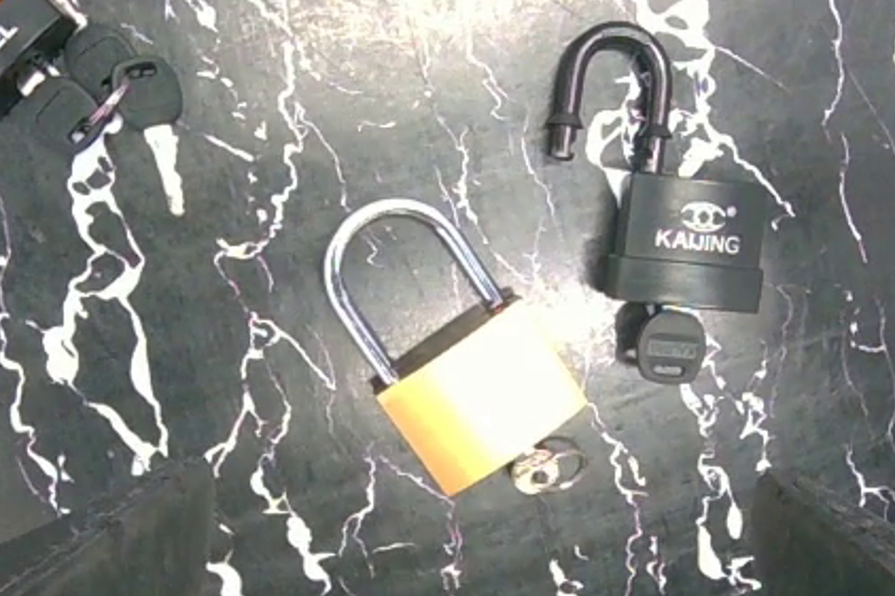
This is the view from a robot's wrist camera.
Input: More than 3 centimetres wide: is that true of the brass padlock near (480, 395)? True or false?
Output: true
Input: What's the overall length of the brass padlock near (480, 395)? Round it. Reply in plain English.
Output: End to end, the brass padlock near (480, 395) spans about 11 centimetres.
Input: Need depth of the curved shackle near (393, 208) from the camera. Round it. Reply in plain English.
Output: The range from the camera to the curved shackle near (393, 208) is 33 centimetres.
